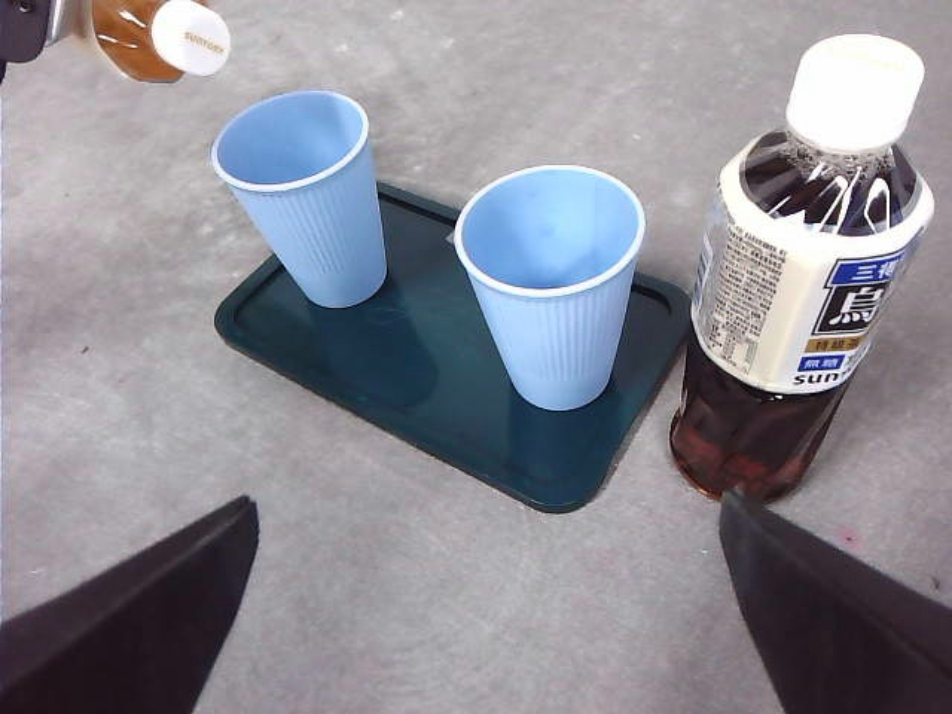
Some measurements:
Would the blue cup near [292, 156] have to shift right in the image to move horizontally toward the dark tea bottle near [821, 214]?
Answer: yes
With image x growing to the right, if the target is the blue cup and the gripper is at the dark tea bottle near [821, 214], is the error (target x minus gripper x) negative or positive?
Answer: negative
